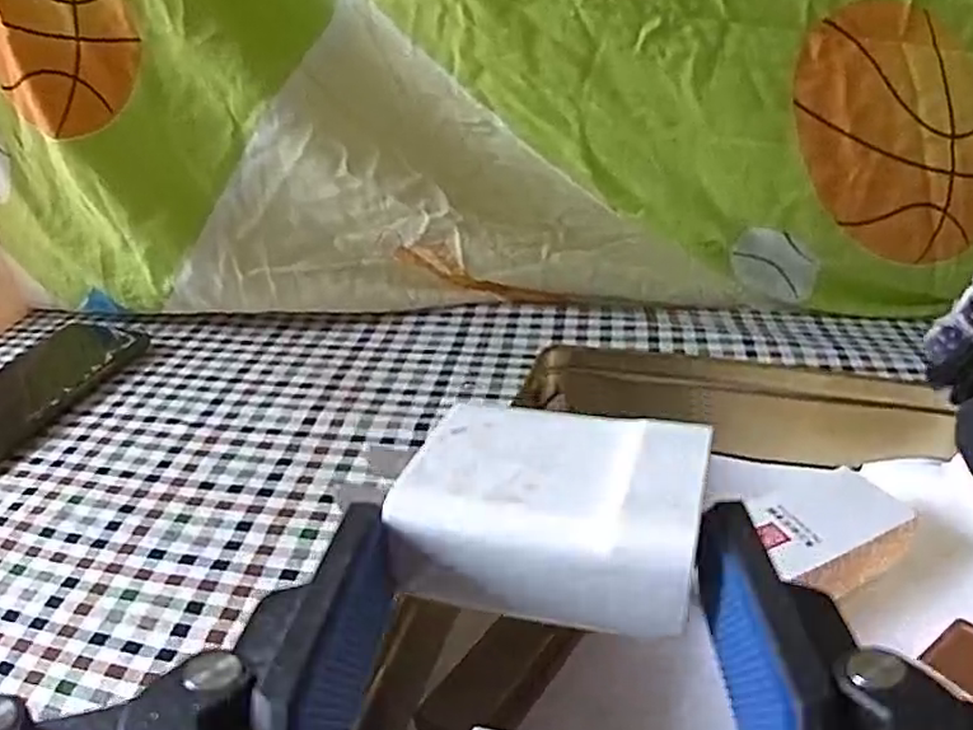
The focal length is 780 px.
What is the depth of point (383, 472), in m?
0.328
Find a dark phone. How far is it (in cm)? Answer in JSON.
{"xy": [33, 387], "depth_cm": 36.3}
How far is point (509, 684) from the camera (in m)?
0.188
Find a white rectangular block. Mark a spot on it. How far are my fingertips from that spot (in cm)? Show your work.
Where the fingertips would meet: at (543, 526), depth: about 13.1 cm
White rectangular block: at (564, 519), depth: about 11.0 cm
Forward = object depth - fingertip depth = 11.0 - 13.1 = -2.1 cm
Right of the fingertips: about 0.3 cm
Down from the fingertips: about -0.7 cm
Distance = sqrt(forward^2 + right^2 + down^2) = sqrt((-2.1)^2 + 0.3^2 + (-0.7)^2) = 2.2 cm
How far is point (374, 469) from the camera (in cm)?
32.6
